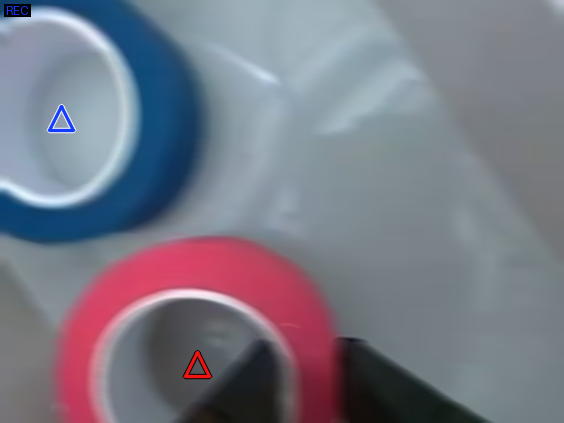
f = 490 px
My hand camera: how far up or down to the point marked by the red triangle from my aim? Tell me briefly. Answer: Shift 0.015m down to line up.
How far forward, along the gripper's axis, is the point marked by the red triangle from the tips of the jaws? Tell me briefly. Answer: Roughly 0.022m.
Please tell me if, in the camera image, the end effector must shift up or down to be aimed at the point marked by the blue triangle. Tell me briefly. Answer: Move up in the image.
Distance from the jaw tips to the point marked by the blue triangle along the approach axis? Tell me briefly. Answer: 0.041m from the fingertips.
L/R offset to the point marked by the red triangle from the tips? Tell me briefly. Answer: 0.028m left to line up with the point marked by the red triangle.
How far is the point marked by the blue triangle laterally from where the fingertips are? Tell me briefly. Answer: Roughly 0.064m left.
